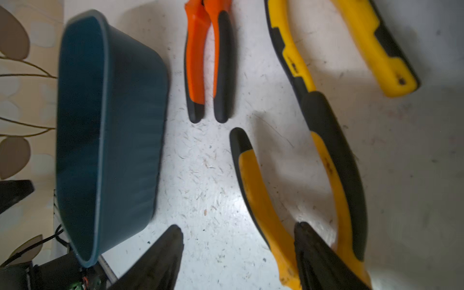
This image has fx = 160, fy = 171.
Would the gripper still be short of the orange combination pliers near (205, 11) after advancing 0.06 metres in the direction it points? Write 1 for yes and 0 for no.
1
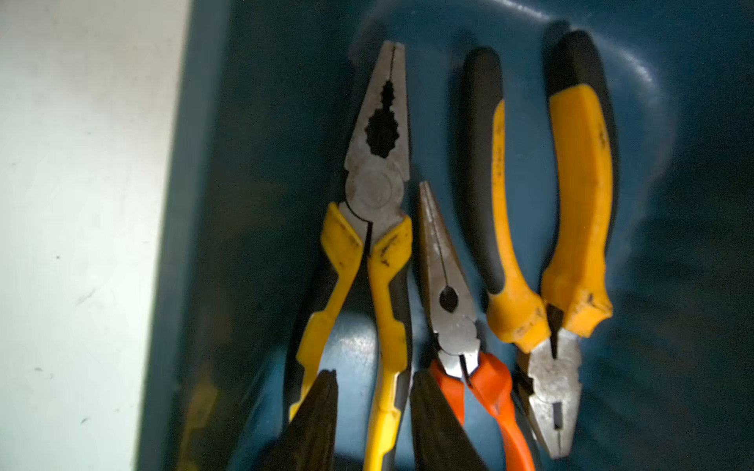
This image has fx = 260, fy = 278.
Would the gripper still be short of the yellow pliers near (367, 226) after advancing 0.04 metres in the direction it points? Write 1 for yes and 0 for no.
0
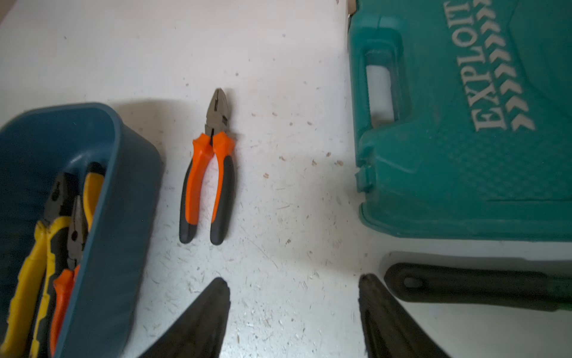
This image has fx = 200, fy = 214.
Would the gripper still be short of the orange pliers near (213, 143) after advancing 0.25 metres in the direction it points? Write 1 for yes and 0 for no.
0
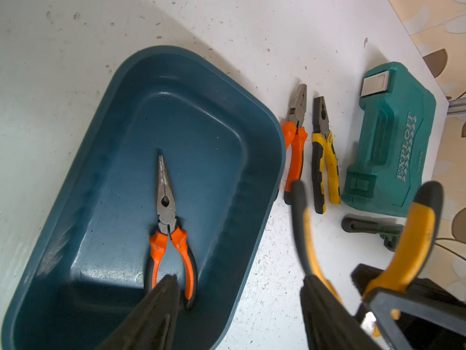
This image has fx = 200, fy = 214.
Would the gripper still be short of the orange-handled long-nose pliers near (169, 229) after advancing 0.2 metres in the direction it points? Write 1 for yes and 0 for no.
0
